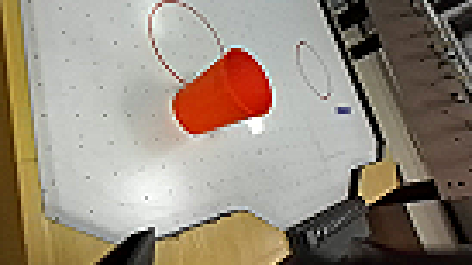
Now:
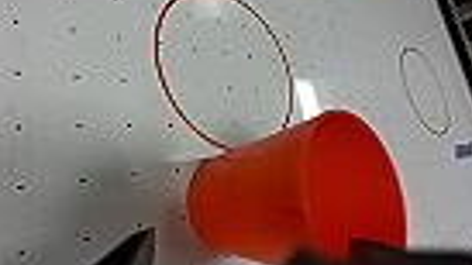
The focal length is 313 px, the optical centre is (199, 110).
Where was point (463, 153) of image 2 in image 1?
[342, 110]
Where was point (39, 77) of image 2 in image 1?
[100, 41]
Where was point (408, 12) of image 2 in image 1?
[301, 20]
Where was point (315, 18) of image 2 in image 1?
[237, 21]
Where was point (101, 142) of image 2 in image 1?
[131, 74]
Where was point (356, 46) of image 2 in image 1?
[264, 39]
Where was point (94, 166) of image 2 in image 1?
[129, 84]
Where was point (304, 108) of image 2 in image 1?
hidden
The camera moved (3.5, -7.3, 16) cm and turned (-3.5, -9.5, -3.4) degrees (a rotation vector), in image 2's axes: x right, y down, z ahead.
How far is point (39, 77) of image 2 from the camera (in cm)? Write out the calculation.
Same point in image 1: (100, 41)
Lens distortion: small
Corrected for the turn = (100, 41) rotated by (3.5, 9.5, 3.4) degrees = (158, 19)
Parallax in x = 158 - 39 = 119 px
Pixels from centre = 158 - 199 = -41 px
Depth = (focal length * move right - pixels from centre * move ahead) / parallax = (313 * 3.5 - (-41) * 16) / 119 = (1095.5 - (-656)) / 119 = 1751.5 / 119 = 14.7 cm
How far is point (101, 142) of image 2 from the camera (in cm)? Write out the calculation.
Same point in image 1: (131, 74)
Lens distortion: small
Corrected for the turn = (131, 74) rotated by (3.5, 9.5, 3.4) degrees = (186, 53)
Parallax in y = 53 - 142 = -89 px
Pixels from centre = 53 - 110 = -57 px
Depth = (focal length * move down - pixels from centre * move ahead) / parallax = (313 * (-7.3) - (-57) * 16) / (-89) = (-2284.9 - (-912)) / (-89) = -1372.9 / (-89) = 15.4 cm
